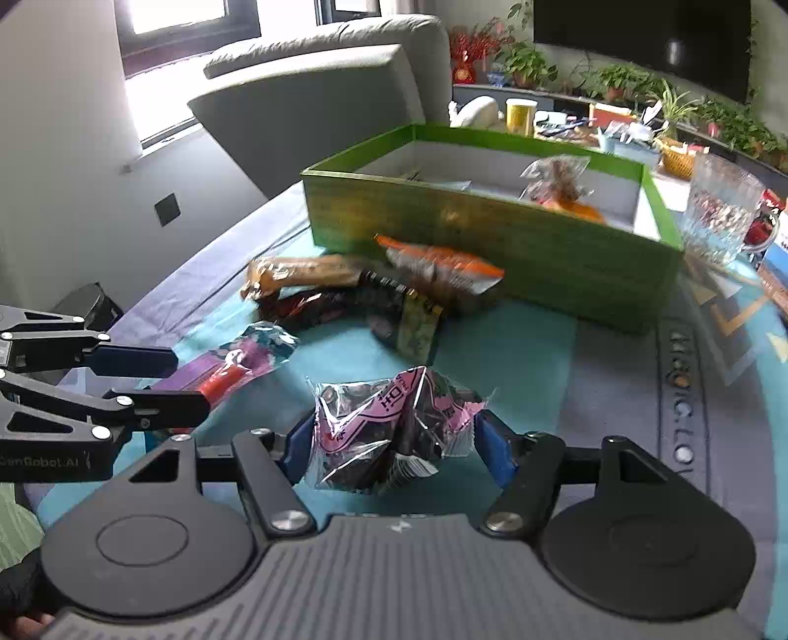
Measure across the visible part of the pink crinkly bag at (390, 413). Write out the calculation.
Real size ~ 3.7 cm
Edges: (384, 378), (403, 479)
Apparent size = sqrt((403 - 384)**2 + (479 - 378)**2) = 103 px
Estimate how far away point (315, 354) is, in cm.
22.1
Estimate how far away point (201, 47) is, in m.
0.90
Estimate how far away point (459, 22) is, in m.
1.83
